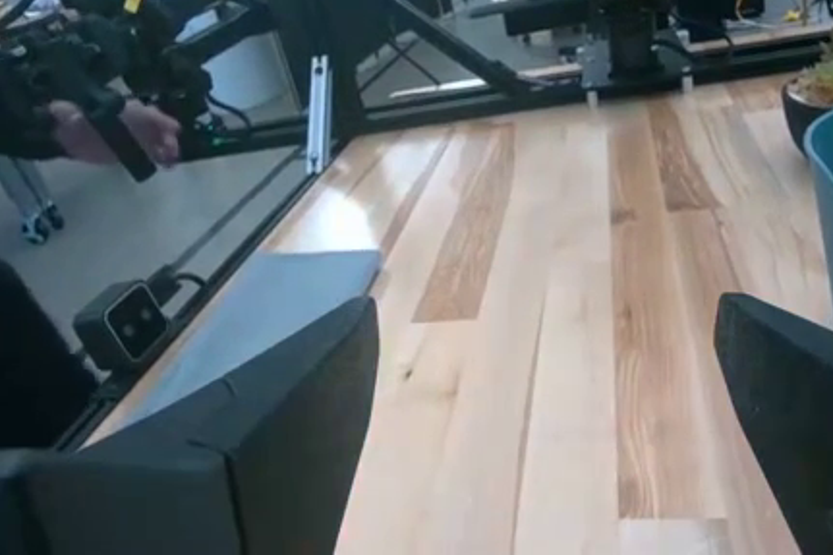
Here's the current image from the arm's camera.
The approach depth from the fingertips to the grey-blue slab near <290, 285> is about 32.3 centimetres.
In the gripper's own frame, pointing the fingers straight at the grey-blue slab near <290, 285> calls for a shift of 15.9 centimetres left and 16.1 centimetres down.
